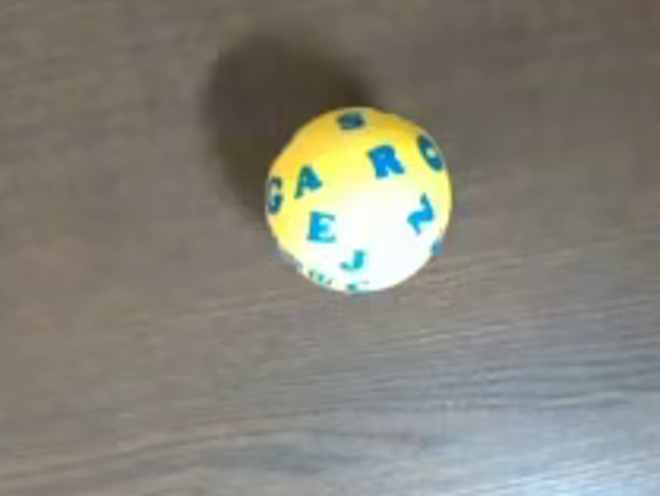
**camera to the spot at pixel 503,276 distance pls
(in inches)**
about 16.6 in

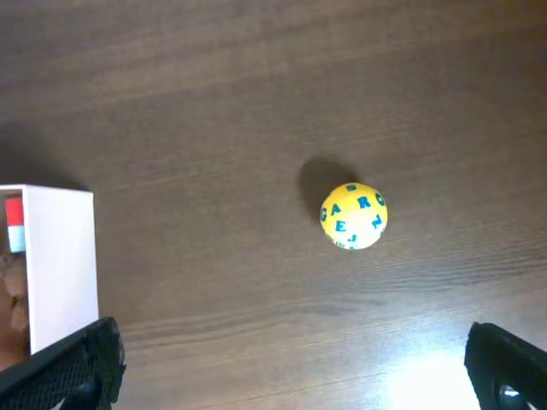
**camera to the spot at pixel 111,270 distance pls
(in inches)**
about 16.1 in

